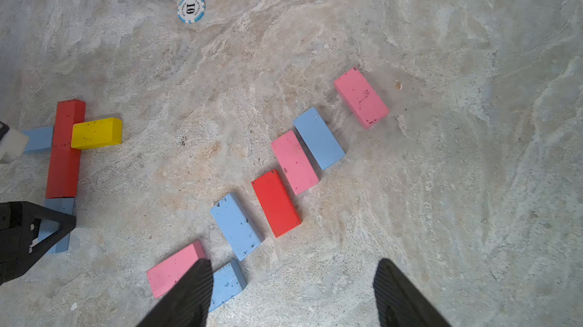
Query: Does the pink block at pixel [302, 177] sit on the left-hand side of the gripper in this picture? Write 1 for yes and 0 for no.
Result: 0
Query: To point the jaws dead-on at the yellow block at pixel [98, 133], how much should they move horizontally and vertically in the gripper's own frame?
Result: left: 24.7 cm / down: 5.7 cm
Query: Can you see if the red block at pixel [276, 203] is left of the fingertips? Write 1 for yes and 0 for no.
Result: 1
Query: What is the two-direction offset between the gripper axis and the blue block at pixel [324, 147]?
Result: right: 3.3 cm / down: 4.5 cm
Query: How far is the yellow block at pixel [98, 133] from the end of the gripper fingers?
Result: approximately 33.1 cm
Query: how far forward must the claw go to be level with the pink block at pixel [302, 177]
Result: approximately 14.6 cm
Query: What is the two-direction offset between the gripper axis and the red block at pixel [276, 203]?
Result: left: 1.8 cm / down: 9.3 cm
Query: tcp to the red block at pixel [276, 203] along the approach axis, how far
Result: approximately 13.5 cm
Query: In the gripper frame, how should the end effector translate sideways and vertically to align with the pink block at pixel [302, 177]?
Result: right: 1.0 cm / down: 7.1 cm
